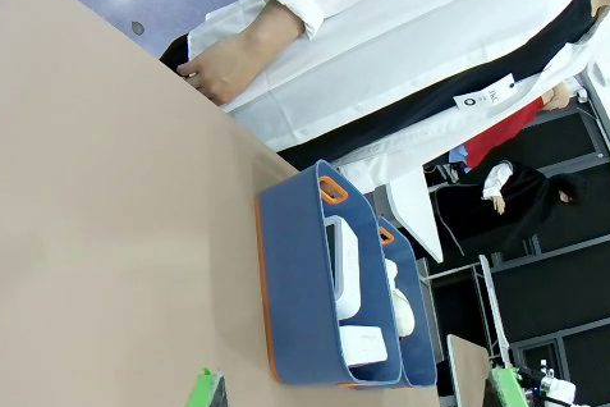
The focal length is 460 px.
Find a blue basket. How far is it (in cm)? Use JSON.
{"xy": [293, 209], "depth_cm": 55.0}
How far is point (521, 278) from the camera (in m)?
4.839
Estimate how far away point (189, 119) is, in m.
0.497
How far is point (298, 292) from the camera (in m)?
0.515
